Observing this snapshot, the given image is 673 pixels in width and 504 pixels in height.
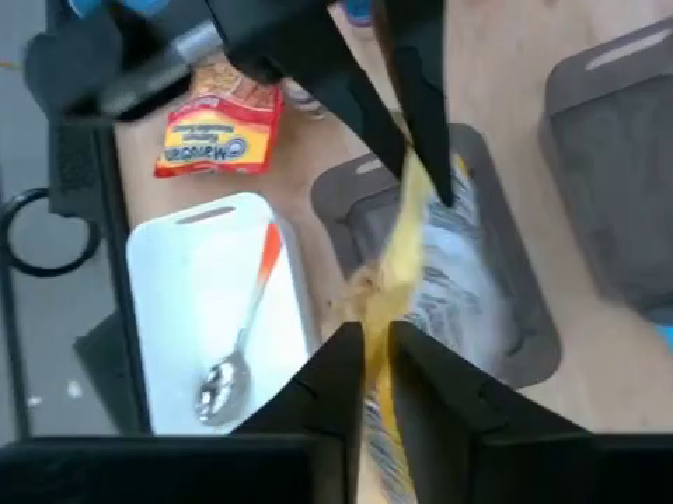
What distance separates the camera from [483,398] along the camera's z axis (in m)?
0.067

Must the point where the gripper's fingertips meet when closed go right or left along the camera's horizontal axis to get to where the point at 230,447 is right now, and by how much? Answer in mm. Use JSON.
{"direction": "left", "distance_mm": 16}

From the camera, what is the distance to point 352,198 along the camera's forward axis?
433 mm

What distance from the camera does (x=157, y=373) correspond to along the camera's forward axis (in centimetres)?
37.9

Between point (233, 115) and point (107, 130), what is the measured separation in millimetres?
182

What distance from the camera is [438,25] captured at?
12.8 cm

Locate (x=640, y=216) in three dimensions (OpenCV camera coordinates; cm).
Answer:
(24.6, -2.9, 37.0)

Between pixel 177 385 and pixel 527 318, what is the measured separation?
12.04 inches

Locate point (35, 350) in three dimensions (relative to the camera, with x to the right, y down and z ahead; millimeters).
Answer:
(-1068, 351, 1574)

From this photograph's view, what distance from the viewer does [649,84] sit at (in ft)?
1.245

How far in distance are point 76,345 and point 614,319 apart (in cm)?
95.1

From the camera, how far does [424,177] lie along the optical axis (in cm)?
14.2

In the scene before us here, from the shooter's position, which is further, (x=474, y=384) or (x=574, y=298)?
(x=574, y=298)

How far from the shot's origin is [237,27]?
0.122 meters

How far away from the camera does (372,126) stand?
0.138 m

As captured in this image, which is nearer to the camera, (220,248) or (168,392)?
(168,392)

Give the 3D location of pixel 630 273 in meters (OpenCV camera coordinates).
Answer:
(0.234, 0.017, 0.363)

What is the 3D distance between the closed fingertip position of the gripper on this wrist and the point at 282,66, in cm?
7.9

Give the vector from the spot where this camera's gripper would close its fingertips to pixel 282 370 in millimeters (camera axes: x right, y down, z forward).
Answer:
(-60, 92, 318)

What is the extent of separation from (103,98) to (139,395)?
15.22 inches

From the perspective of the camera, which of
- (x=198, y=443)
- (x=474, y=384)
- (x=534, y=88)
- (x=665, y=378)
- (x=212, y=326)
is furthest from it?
(x=212, y=326)

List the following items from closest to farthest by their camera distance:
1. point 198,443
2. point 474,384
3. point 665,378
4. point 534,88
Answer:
point 198,443 < point 474,384 < point 665,378 < point 534,88

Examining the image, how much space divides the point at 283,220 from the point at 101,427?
1419mm

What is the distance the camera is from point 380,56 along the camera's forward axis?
445 millimetres

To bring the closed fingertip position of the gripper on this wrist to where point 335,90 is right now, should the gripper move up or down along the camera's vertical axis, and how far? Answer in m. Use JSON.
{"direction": "up", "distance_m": 0.068}

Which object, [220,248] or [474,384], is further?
[220,248]

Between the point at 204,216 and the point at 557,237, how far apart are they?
12.22 inches
